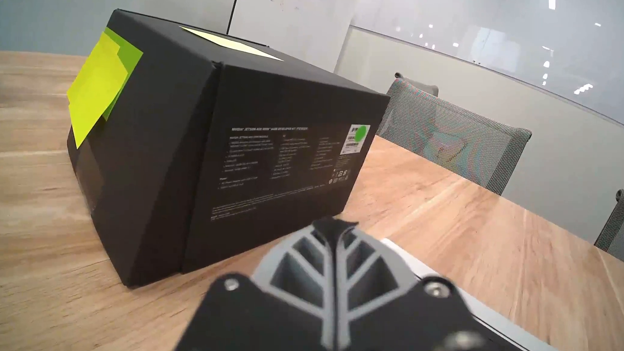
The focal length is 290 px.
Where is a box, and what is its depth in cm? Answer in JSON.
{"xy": [222, 149], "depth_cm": 17.7}
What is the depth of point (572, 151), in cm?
187.1
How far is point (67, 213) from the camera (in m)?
0.20
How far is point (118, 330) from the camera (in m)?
0.14
